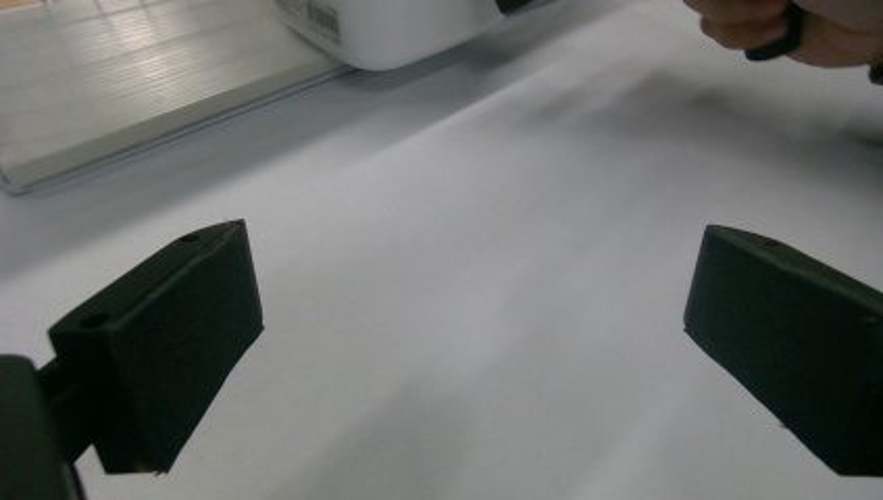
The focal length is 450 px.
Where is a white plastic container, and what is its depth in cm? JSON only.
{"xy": [386, 26], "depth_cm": 21.2}
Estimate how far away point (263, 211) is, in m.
0.191
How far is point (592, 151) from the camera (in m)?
0.230
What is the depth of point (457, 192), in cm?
20.5
